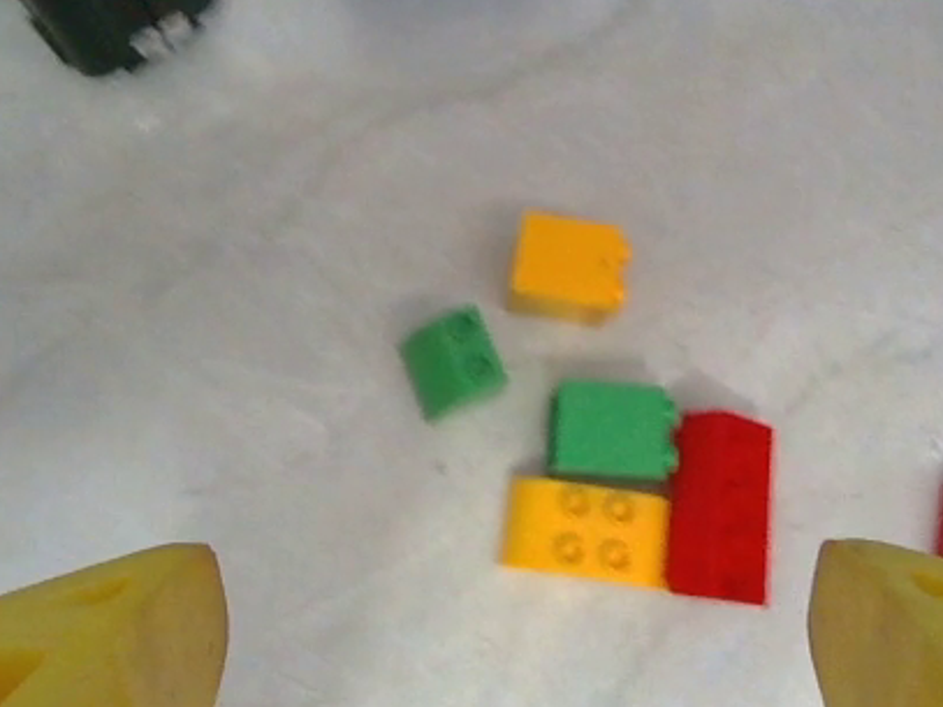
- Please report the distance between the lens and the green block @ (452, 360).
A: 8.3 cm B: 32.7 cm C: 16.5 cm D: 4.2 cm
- B
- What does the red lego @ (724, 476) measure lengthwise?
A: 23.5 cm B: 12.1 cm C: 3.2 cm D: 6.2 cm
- D
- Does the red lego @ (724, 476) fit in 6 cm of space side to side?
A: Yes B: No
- A
